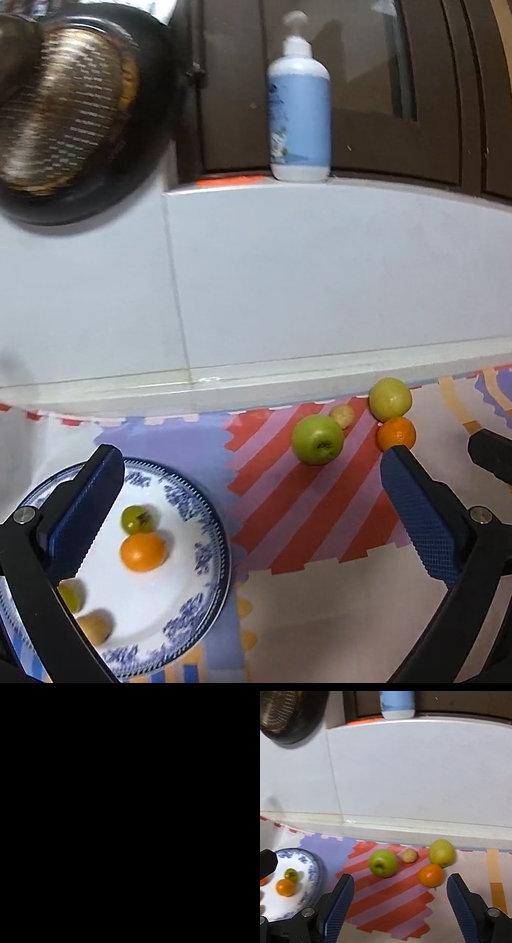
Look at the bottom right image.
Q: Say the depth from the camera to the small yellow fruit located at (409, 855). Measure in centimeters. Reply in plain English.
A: Looking through the camera, the small yellow fruit located at (409, 855) is about 32.6 cm away.
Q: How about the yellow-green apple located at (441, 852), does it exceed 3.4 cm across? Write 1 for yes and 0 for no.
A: 1
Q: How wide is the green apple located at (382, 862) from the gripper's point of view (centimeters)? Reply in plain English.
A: A gripper closing on the green apple located at (382, 862) needs an opening of about 4.9 cm.
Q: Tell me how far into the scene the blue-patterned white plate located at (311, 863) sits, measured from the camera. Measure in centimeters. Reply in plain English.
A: Relative to the camera, the blue-patterned white plate located at (311, 863) sits at a depth of 32.4 cm.
